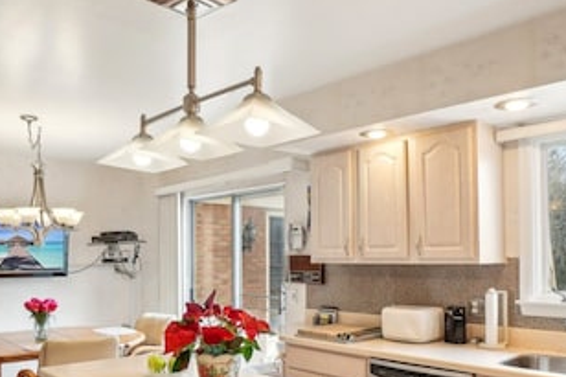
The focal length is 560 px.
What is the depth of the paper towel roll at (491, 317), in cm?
296.7
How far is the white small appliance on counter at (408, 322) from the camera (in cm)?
315.8
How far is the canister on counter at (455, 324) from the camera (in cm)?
313.1
